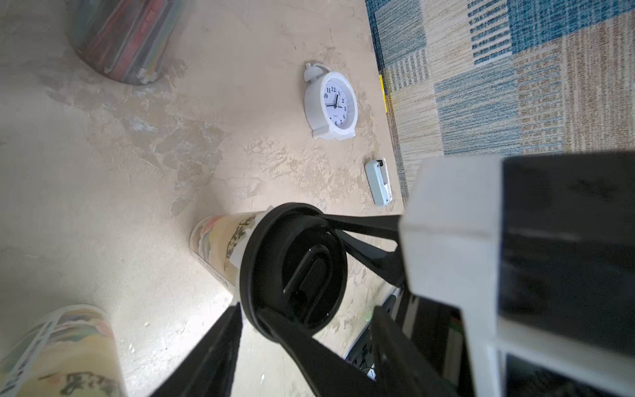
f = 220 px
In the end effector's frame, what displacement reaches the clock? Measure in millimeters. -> Right: 40 millimeters, up: 54 millimeters, forward: 360 millimeters
